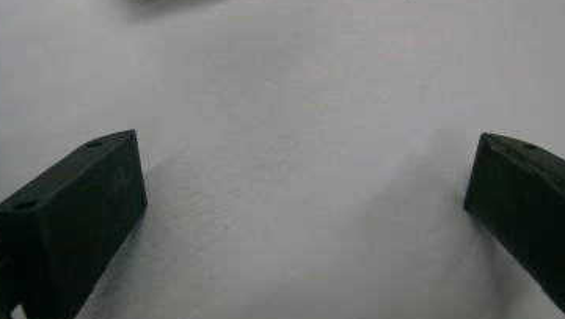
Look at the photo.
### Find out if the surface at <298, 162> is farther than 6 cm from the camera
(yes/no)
Yes

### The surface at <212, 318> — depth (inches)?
I'd estimate 3.4 in.

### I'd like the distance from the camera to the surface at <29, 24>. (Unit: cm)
Depth: 12.4 cm.

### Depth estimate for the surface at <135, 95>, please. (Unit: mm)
The camera is 113 mm from the surface at <135, 95>.

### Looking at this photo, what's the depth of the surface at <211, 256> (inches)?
The surface at <211, 256> sits about 3.7 in away.

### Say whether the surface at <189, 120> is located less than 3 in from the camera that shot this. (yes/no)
No

